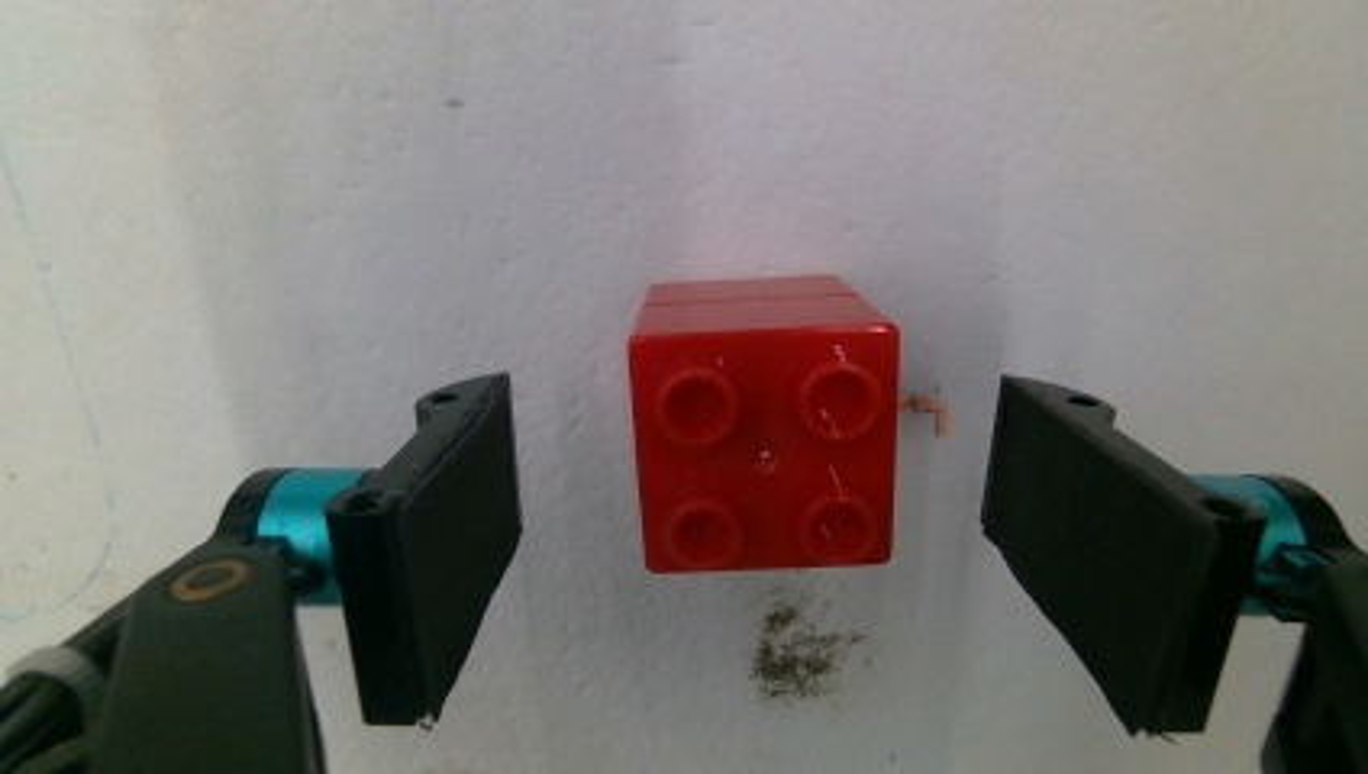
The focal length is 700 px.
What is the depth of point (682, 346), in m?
0.077
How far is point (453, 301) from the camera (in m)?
0.119
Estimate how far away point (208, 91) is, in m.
0.110
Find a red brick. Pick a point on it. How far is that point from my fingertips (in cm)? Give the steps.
Where the fingertips would meet: pixel (744, 433), depth ≈ 11.4 cm
Red brick: pixel (766, 424), depth ≈ 8.0 cm
Forward = object depth - fingertip depth = 8.0 - 11.4 = -3.4 cm
Right of the fingertips ≈ 0.0 cm
Down from the fingertips ≈ -0.3 cm
Distance = sqrt(forward^2 + right^2 + down^2) = sqrt((-3.4)^2 + 0.0^2 + (-0.3)^2) = 3.4 cm
